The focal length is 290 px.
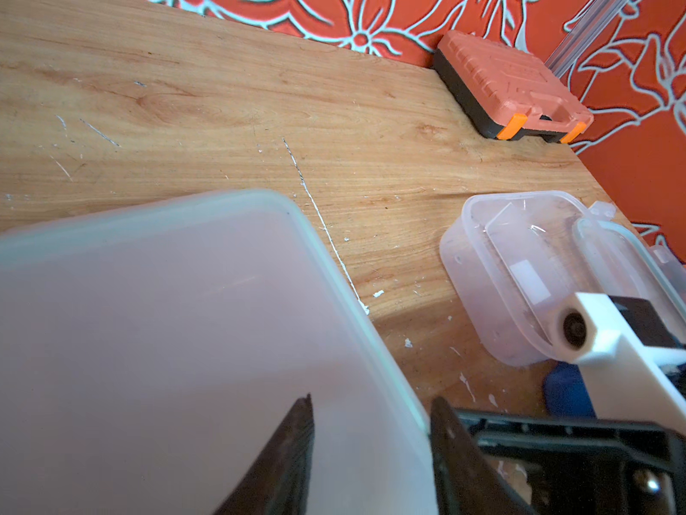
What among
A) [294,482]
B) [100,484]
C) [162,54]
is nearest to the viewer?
[294,482]

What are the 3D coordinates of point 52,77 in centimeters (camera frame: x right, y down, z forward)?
(-22.2, -12.9, 23.6)

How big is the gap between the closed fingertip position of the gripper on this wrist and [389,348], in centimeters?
12.4

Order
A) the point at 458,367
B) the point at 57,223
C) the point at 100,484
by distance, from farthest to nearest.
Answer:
the point at 458,367
the point at 57,223
the point at 100,484

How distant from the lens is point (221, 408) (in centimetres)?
16.7

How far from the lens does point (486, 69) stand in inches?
16.23

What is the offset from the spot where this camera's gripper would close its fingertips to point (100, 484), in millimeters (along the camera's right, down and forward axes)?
(-117, 48, 46)

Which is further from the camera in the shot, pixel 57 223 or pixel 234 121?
pixel 234 121

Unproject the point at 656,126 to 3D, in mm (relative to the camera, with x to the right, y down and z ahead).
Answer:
(557, -216, 461)

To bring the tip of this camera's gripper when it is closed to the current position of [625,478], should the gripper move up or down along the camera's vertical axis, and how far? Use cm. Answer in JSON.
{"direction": "down", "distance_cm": 2.8}

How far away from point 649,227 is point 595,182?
0.452 ft

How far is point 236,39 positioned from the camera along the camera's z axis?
0.34 meters

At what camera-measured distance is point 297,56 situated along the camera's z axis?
1.182 ft

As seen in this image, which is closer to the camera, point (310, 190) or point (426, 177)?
point (310, 190)

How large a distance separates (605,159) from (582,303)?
0.58 meters

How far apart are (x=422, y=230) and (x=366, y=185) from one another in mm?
71

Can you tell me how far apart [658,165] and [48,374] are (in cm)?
80.3

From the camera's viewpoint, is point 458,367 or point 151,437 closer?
point 151,437

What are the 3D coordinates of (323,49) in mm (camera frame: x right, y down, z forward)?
(-25, -267, 391)

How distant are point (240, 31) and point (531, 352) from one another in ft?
1.44

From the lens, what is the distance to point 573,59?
557mm

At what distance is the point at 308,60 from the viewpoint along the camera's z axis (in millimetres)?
364

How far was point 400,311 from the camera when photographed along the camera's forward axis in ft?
0.77

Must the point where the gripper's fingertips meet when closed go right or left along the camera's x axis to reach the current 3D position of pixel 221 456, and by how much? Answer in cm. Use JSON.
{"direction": "left", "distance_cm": 7.0}

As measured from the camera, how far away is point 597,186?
1.574 ft

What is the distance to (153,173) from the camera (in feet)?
0.74

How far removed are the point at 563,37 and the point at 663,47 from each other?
166mm
